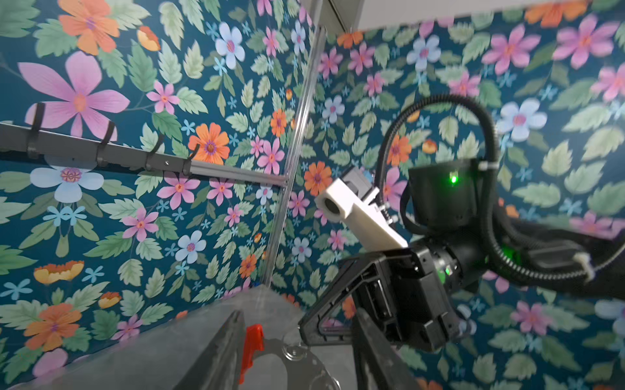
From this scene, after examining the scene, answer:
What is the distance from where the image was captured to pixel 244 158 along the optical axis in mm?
677

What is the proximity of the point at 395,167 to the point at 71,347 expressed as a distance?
34.66 inches

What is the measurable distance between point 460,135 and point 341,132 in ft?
1.16

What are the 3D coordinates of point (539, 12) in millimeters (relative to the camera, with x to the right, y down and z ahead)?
(585, -421, 533)

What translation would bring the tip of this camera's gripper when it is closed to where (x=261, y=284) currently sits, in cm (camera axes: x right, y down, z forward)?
(-14.7, 26.8, 75.8)

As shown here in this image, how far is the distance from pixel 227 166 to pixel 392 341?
1.783ft

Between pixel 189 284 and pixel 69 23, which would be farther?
pixel 189 284

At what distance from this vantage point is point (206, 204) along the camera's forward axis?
2.032 ft

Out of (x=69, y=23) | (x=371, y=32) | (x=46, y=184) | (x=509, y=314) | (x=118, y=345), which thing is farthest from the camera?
(x=371, y=32)

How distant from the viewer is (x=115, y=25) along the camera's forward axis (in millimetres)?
366

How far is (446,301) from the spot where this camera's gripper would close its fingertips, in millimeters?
132

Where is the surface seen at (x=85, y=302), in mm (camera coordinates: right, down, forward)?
(-435, 199, 443)

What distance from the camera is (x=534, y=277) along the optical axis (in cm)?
19.2

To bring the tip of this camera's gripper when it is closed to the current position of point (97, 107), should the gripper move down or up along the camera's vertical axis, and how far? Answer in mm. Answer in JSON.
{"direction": "up", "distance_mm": 198}

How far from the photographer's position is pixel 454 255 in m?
0.21

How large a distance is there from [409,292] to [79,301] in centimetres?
60.1

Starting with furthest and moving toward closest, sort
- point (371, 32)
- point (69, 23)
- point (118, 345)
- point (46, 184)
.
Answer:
point (371, 32) → point (118, 345) → point (46, 184) → point (69, 23)

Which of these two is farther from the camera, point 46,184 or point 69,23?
point 46,184

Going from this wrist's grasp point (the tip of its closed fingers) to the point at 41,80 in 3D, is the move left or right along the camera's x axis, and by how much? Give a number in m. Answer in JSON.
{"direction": "left", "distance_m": 0.380}

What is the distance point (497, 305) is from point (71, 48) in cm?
98.8

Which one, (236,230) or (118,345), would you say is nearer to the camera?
(118,345)

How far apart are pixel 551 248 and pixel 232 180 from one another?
0.65m

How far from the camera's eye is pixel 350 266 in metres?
0.20

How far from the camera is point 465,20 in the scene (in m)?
0.61

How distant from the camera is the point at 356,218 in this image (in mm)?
211

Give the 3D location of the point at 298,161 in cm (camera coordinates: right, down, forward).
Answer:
(-0.5, -13.6, 87.6)

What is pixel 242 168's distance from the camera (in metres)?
0.68
